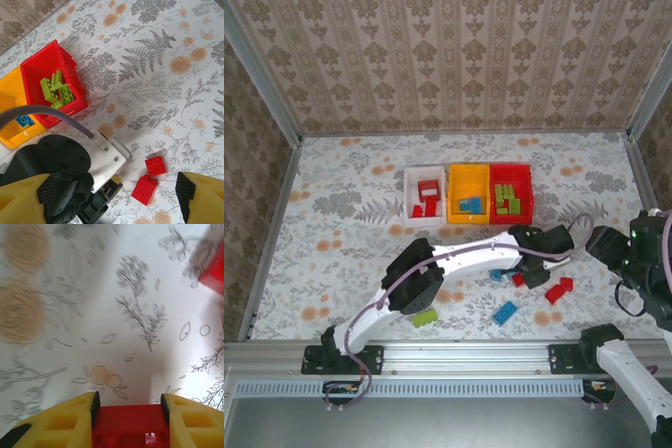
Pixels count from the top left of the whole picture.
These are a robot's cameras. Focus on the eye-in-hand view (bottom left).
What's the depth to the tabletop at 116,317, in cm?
Estimated at 10.8 centimetres.
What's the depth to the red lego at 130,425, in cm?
Estimated at 7.3 centimetres.
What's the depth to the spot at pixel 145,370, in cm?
Estimated at 11.0 centimetres.
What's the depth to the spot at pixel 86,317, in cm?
Estimated at 11.1 centimetres.
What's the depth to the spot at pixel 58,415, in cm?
Estimated at 7.1 centimetres.
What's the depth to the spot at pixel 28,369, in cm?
Estimated at 12.3 centimetres.
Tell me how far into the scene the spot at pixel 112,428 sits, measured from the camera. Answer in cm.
Somewhere near 7.3 centimetres.
